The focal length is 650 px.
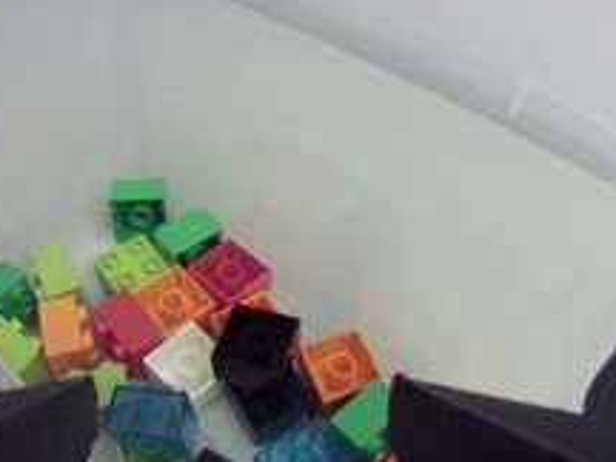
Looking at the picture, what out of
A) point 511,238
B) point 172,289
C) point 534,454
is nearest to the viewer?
point 534,454

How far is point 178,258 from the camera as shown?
0.327 metres

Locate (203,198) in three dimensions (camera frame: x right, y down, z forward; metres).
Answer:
(-0.055, -0.017, 0.342)

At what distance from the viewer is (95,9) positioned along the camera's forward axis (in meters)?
0.290

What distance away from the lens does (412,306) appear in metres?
0.286

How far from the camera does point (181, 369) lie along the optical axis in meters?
0.291

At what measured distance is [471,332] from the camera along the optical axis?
27.0 cm

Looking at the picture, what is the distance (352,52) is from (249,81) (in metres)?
0.058

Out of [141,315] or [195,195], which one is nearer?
[141,315]

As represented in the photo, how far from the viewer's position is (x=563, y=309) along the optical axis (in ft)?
0.743

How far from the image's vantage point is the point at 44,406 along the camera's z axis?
0.273 ft

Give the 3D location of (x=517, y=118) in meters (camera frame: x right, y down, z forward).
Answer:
(0.070, -0.037, 0.207)

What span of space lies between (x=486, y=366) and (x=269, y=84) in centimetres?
15.4

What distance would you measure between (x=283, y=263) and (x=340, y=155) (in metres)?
0.084

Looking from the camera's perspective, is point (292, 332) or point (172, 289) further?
point (172, 289)

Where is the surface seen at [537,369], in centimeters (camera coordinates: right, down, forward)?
(9.0, 5.4, 23.9)

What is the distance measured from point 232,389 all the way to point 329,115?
130 mm

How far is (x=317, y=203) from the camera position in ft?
0.950

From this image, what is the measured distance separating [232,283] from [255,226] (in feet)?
0.103

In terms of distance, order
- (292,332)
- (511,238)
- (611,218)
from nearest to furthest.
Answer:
1. (611,218)
2. (511,238)
3. (292,332)

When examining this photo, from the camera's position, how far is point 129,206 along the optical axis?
353 mm

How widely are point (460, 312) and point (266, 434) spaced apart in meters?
0.103

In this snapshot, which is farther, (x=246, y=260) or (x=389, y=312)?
(x=246, y=260)
